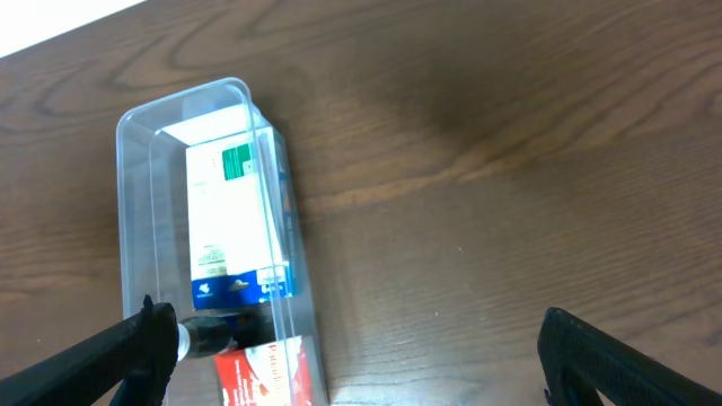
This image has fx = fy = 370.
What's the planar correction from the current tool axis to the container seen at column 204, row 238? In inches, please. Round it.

left: 6, down: 4

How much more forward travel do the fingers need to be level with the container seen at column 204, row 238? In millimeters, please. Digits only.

237

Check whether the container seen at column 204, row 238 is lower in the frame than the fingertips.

no

